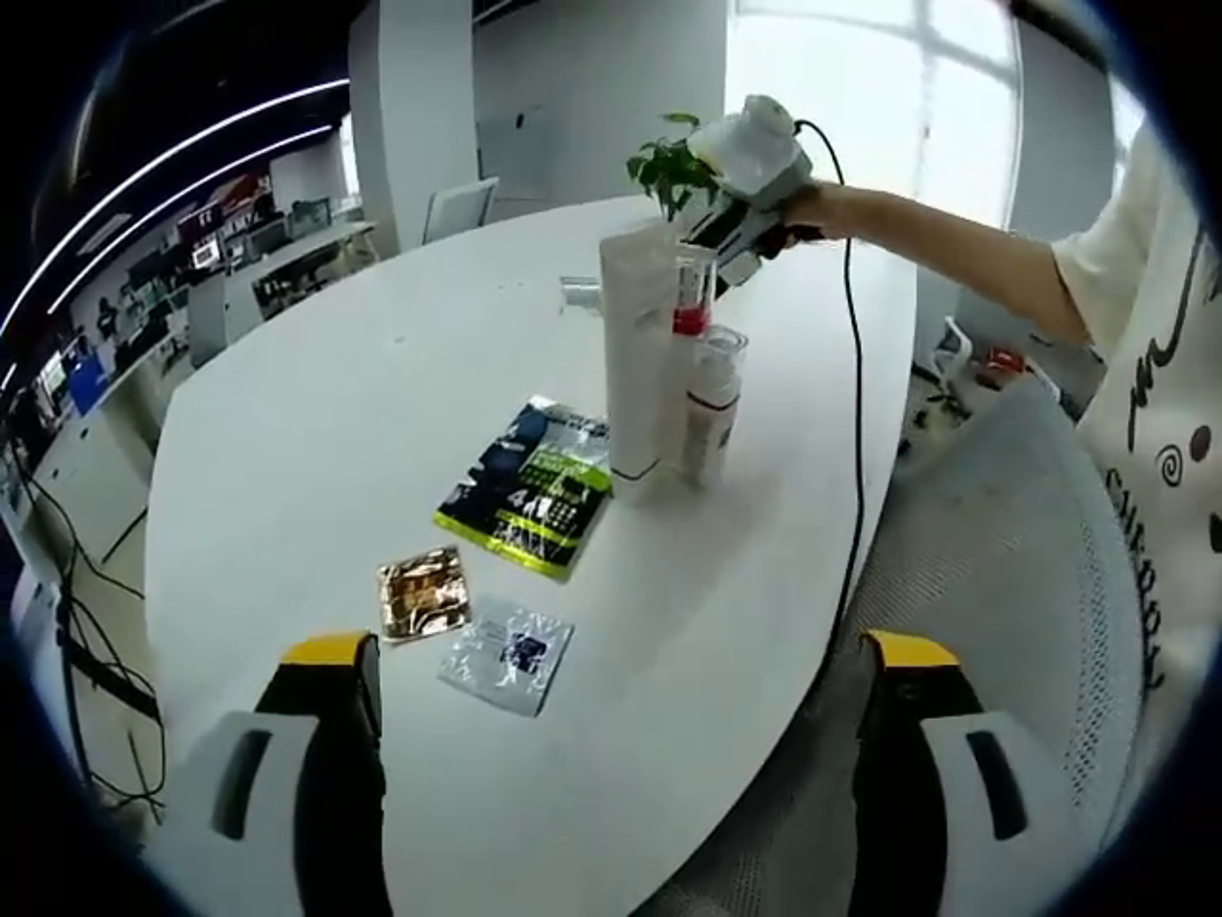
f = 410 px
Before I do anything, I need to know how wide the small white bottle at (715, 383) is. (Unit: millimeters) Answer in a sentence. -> The physical width of the small white bottle at (715, 383) comes out to 32mm.
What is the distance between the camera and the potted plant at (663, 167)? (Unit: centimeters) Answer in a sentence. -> The potted plant at (663, 167) lies at roughly 83.3cm from the camera.
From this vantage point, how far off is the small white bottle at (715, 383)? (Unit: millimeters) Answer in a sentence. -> Along the camera's viewing axis, the small white bottle at (715, 383) is 238mm out.
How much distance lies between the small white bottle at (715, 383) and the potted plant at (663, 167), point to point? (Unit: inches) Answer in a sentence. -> The straight-line distance between the small white bottle at (715, 383) and the potted plant at (663, 167) is 36.0in.
